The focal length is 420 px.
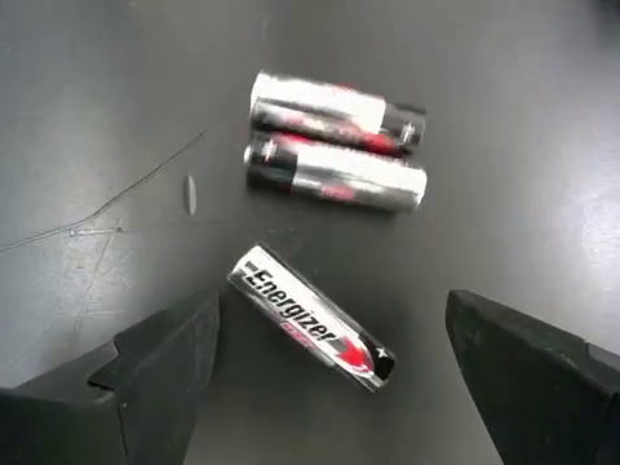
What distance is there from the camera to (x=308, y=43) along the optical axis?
133 millimetres

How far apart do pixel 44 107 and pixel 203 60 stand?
0.05 m

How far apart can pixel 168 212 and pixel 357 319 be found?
2.52 inches

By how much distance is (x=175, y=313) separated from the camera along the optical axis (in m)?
0.09

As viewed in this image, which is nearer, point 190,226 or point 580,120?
point 190,226

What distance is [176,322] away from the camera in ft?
0.27

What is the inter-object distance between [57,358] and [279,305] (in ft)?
0.20

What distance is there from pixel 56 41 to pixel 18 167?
0.04 metres

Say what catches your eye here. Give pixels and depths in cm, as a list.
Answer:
- Energizer (310, 320): 11.1 cm

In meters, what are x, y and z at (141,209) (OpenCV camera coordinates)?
(-0.048, -0.006, 0.117)

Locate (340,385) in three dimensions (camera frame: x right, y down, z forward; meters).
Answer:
(0.009, 0.045, 0.124)

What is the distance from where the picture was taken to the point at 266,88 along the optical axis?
0.12m

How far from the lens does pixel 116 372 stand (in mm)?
61

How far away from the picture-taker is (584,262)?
14.6 cm

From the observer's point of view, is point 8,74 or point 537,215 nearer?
point 8,74

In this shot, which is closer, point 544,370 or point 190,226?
point 544,370

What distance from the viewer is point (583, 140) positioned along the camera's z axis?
0.15 meters

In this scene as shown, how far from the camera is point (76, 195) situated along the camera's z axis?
114 mm
